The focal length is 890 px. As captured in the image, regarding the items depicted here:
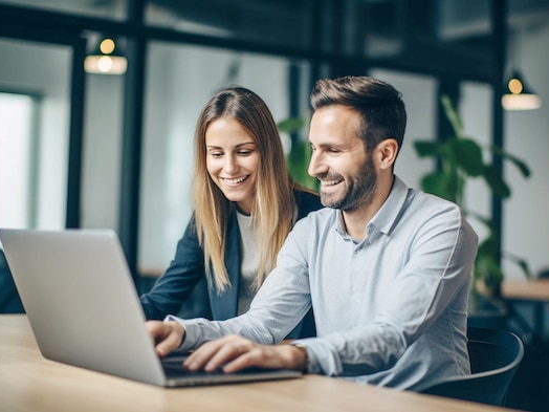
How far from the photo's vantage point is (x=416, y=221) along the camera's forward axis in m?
1.96

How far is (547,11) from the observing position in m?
8.82

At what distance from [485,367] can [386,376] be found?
0.93 feet

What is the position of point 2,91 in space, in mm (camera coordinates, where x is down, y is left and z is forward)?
(-620, 1475, 4847)

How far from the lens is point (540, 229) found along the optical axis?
29.7 ft

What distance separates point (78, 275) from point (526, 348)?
12.8 ft

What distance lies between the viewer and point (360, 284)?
2.02 m

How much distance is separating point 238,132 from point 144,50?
9.28ft

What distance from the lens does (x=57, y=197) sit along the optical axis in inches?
197

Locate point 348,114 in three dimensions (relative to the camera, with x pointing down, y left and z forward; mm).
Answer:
(-209, -169, 2037)

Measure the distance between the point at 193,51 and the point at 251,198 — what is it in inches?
121

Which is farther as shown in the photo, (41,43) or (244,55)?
(244,55)

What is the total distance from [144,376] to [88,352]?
192 mm

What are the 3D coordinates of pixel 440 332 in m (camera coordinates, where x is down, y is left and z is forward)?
(0.28, -0.36, 1.93)

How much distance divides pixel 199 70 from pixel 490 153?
257 cm

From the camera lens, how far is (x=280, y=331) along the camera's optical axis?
204cm

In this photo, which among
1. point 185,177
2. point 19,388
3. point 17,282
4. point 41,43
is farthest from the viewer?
point 185,177

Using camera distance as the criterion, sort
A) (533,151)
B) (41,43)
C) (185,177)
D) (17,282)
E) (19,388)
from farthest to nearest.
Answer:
(533,151)
(185,177)
(41,43)
(17,282)
(19,388)

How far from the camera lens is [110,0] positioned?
505 centimetres

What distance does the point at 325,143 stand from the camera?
203 cm

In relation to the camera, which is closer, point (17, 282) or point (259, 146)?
point (17, 282)

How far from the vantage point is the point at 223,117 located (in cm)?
251
